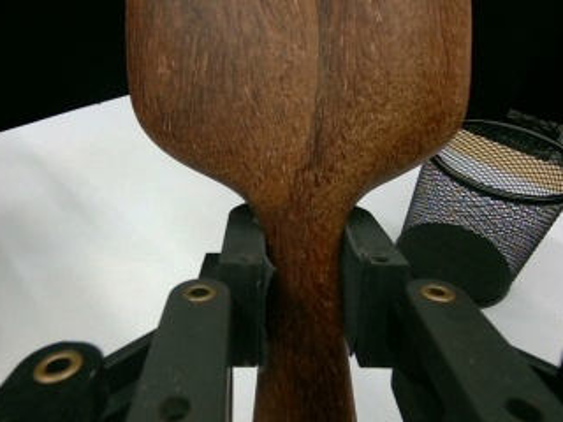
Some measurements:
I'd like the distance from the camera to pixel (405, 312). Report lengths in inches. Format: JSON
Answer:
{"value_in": 2.7}
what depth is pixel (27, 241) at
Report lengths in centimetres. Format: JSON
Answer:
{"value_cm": 29.0}
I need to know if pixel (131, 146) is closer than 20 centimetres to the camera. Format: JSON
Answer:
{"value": false}
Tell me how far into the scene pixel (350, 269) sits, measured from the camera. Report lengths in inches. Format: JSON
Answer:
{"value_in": 3.0}
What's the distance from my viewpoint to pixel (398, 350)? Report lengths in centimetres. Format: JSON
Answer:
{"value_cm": 7.1}
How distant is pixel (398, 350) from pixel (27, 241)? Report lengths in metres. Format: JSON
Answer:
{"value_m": 0.310}
